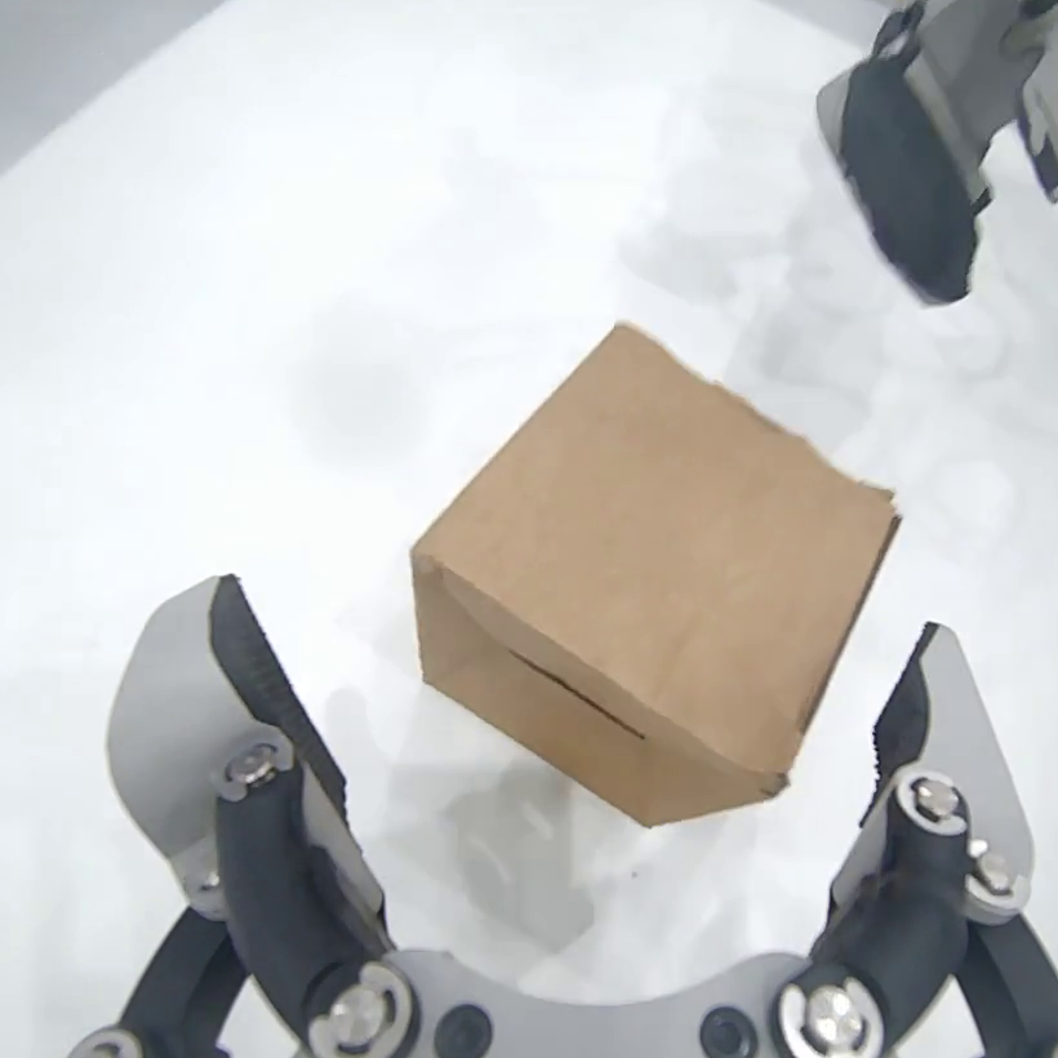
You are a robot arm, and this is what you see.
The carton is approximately 7.8 centimetres in width.
